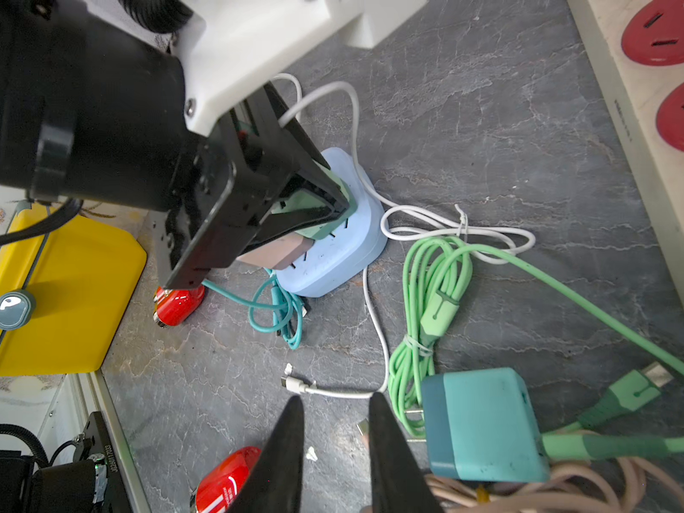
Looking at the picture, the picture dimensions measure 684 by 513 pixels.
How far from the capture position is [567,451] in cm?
11.5

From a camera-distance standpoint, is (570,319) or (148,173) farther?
(570,319)

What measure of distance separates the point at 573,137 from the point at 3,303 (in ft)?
1.974

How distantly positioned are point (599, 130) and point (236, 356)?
1.036 feet

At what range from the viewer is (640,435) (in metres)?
0.128

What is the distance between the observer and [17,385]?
1.687 feet

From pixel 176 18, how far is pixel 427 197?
0.170 meters

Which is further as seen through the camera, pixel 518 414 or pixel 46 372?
pixel 46 372

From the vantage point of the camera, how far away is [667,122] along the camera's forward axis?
0.125 metres

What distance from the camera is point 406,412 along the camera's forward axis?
0.169 metres

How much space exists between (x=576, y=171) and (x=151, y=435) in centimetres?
46.1

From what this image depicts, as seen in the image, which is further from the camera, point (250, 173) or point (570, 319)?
point (570, 319)

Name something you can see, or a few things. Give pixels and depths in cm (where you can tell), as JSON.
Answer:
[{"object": "pink plug", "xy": [275, 255], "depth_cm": 19.6}, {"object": "bundled green cable", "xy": [429, 284]}, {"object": "teal charger", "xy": [483, 421], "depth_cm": 12.9}, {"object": "teal cable coil", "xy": [279, 311]}]

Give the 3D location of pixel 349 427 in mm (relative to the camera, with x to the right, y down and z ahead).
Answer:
(5, 108, 200)

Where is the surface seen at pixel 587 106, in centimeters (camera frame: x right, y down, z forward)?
(14.0, -8.0, 16.8)

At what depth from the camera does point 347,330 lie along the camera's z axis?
8.67 inches

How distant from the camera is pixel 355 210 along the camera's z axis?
196mm

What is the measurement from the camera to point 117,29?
0.265 ft
